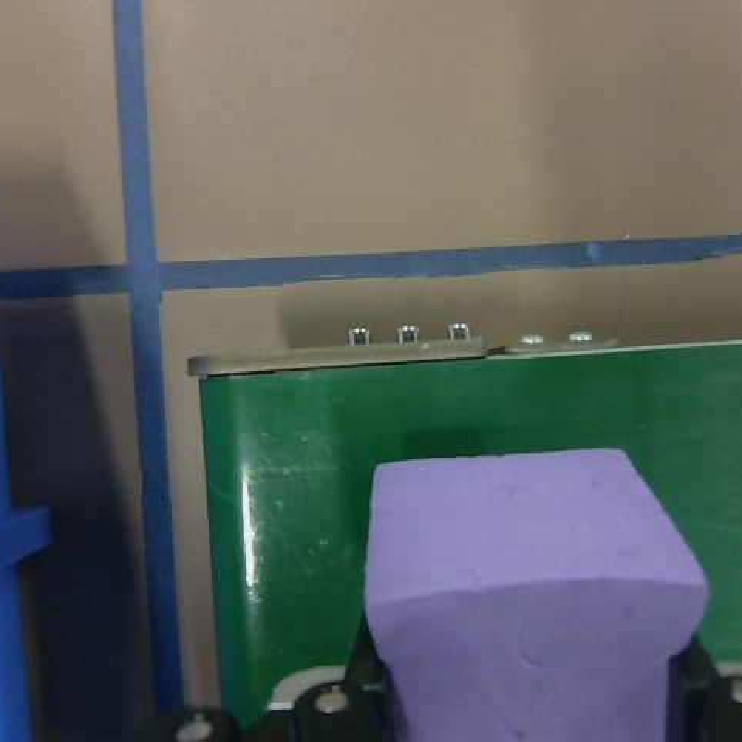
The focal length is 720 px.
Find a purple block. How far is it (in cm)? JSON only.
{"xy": [537, 588], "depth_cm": 11.7}
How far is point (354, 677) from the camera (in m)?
0.117
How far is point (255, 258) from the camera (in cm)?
26.1
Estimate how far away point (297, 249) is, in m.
0.262
